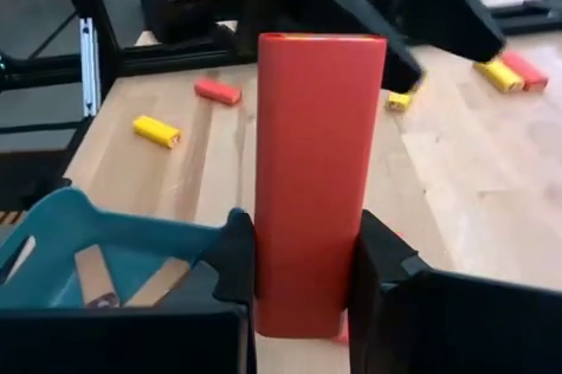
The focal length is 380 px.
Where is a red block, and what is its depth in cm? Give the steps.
Pixel: (318, 173)
Endpoints: (255, 185), (364, 188)
Size in the image = √((364 − 255)² + (188 − 185)²) = 109 px
True size ≈ 2.4 cm
Distance = focal length × true size ÷ size in the image = 380 × 2.4 ÷ 109 = 8.4 cm
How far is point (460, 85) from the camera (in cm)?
50.3
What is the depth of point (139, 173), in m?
0.465
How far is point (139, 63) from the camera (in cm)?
65.2
